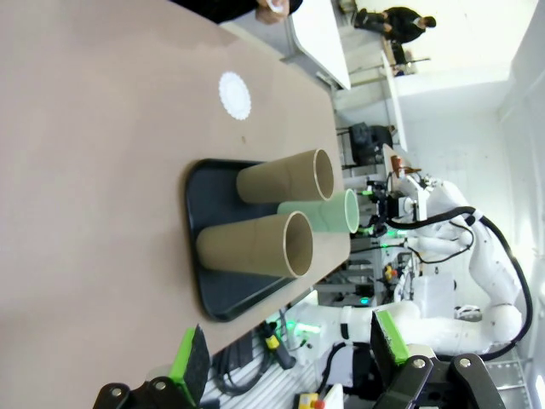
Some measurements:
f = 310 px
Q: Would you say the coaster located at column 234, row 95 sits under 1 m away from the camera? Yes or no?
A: yes
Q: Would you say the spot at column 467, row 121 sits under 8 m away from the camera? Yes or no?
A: yes
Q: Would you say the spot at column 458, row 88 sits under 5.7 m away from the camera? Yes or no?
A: yes
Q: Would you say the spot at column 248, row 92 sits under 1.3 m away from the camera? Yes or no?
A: yes
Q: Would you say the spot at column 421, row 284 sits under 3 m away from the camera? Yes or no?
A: yes
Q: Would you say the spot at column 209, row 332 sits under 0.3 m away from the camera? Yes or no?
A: no
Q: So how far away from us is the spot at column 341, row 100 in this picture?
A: 3.63 m
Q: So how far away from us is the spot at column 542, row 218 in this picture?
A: 2.79 m
